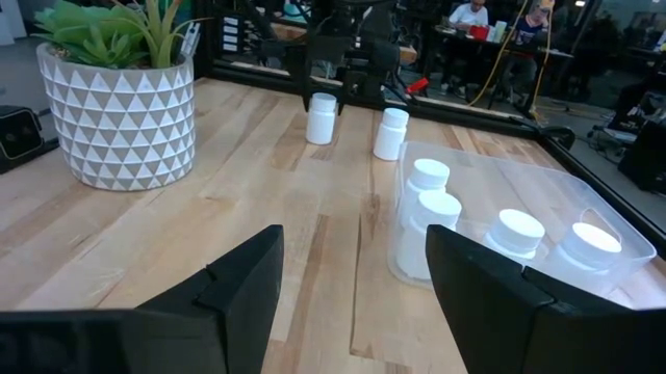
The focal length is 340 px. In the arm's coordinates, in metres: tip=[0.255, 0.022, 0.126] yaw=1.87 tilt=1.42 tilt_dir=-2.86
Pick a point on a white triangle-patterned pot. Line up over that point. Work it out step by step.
White triangle-patterned pot: at (123, 109)
Where the gripper would land: below the picture
Error right in the picture ≈ -0.195 m
Error up in the picture ≈ 0.211 m
Picture right, in the arm's axes = (cos(yaw), sin(yaw)) = (cos(1.87), sin(1.87)) = (-0.295, 0.956)
Picture up, in the arm's axes = (-sin(yaw), cos(yaw)) = (-0.956, -0.295)
Move = error right · picture right + error up · picture up = -0.195 · (-0.295, 0.956) + 0.211 · (-0.956, -0.295) = (-0.144, -0.249) m
New position = tip + move = (0.255, 0.022) + (-0.144, -0.249) = (0.111, -0.227) m
Distance to move = √((-0.144)² + (-0.249)²) = 0.288 m
Lined up before the move (within 0.02 m)? 0.288 ≥ 0.02, so no
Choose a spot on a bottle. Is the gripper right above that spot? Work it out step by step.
Bottle: at (391, 131)
Where the gripper would land: below the picture
Error right in the picture ≈ 0.088 m
Error up in the picture ≈ 0.382 m
Picture right, in the arm's axes = (cos(yaw), sin(yaw)) = (cos(1.87), sin(1.87)) = (-0.295, 0.956)
Picture up, in the arm's axes = (-sin(yaw), cos(yaw)) = (-0.956, -0.295)
Move = error right · picture right + error up · picture up = 0.088 · (-0.295, 0.956) + 0.382 · (-0.956, -0.295) = (-0.391, -0.029) m
New position = tip + move = (0.255, 0.022) + (-0.391, -0.029) = (-0.136, -0.007) m
Distance to move = √((-0.391)² + (-0.029)²) = 0.392 m
Lined up (within 0.02 m)? 0.392 ≥ 0.02, so no
